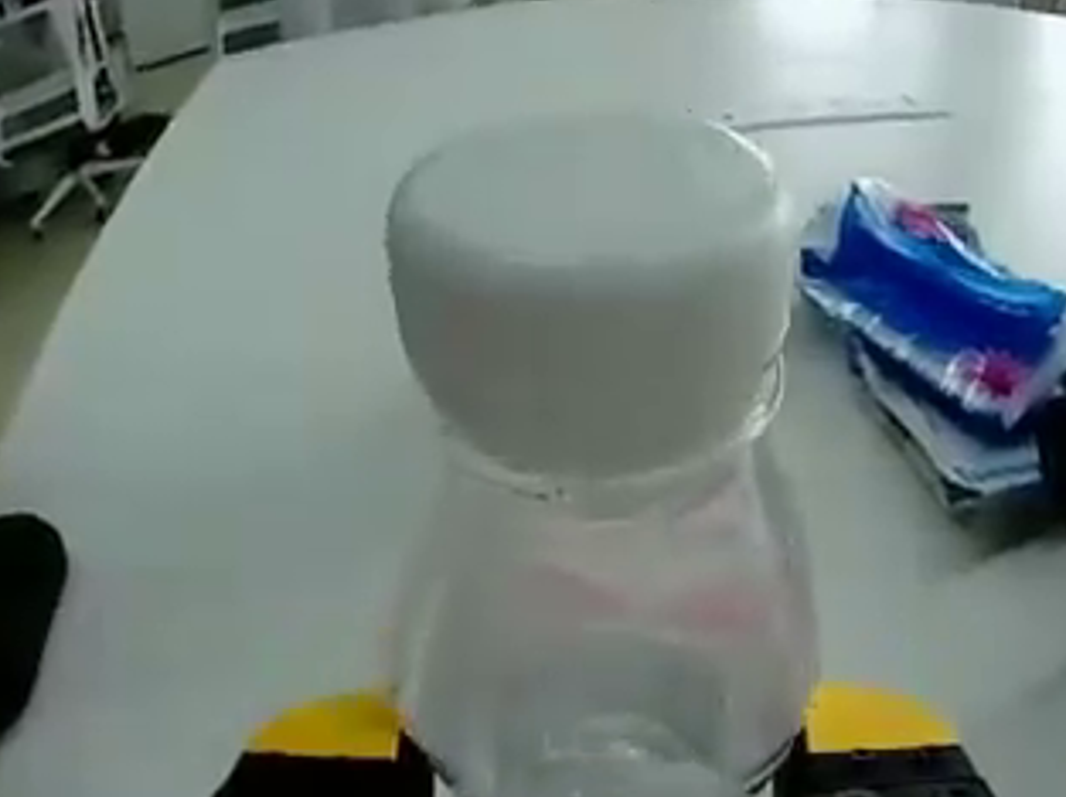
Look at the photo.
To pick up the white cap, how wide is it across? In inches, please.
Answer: 1.2 inches.
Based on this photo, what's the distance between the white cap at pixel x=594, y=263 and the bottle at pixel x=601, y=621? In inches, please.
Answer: 1.4 inches.
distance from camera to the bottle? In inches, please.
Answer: 2.5 inches.
